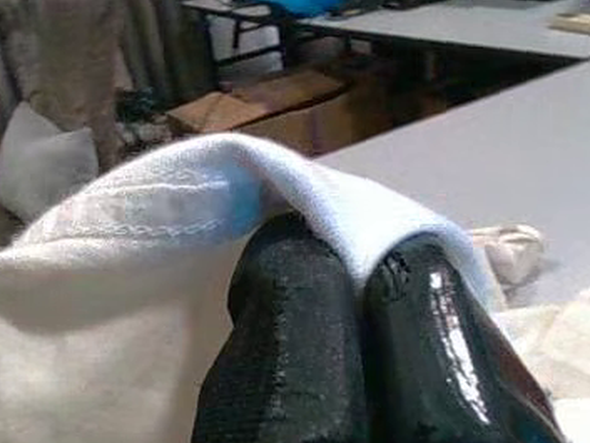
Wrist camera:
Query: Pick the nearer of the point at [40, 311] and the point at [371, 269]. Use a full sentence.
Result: Of the point at [40, 311] and the point at [371, 269], nearest the camera position is the point at [371, 269].
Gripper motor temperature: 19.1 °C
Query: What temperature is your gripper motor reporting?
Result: My gripper motor is reporting 19.1 °C.
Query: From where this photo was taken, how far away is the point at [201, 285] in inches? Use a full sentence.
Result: The camera's distance to the point at [201, 285] comes out to 4.1 inches.
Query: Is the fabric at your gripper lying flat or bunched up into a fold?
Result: It is raised into a fold around the gripper's fingertips.
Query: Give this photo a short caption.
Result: Robot gripper handling pale fabric
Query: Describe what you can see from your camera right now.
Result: Two black gripper fingers reach up from the bottom of the view, with a pale knit-like fabric draped over their tips. Around them are light-coloured table surfaces, with more pale cloth at the right. In the cluttered background there are brown cardboard boxes and a whitish bundle on the left.
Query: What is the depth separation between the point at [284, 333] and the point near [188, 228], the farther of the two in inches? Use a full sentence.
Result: The front-to-back separation from the point at [284, 333] back to the point near [188, 228] is 1.3 inches.
